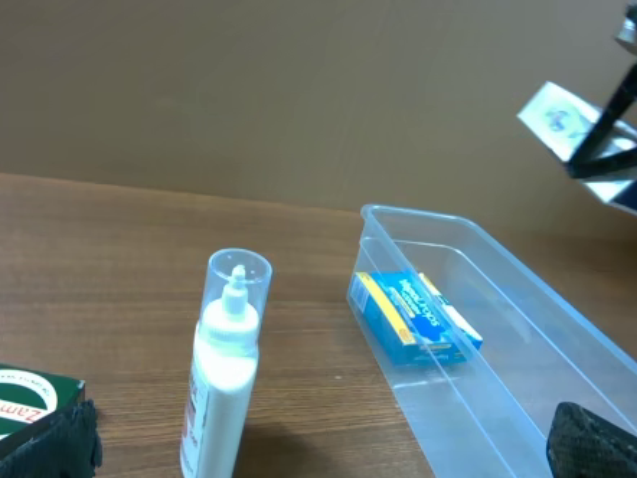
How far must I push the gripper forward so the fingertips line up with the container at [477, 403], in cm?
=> Approximately 13.7 cm.
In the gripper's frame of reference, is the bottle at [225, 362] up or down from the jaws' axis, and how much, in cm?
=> The up/down offset of the bottle at [225, 362] from the tool axis, in the gripper's own frame, is 6.4 cm down.
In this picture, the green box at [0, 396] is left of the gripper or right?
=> Looks like left.
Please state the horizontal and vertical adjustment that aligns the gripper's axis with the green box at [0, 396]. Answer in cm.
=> In the end effector's frame, pointing the fingers straight at the green box at [0, 396] calls for a shift of 17.8 cm to the left and 10.6 cm down.
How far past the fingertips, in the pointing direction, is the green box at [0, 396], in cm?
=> Something like 12.3 cm.
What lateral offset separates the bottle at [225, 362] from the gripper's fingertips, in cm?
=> My estimate is 4.6 cm to the left.
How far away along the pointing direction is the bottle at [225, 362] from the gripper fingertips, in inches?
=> I'd say 4.0 in.
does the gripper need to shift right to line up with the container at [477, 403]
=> Yes.
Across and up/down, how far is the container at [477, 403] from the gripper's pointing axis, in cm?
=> Move the gripper 8.8 cm to the right and 12.2 cm down.
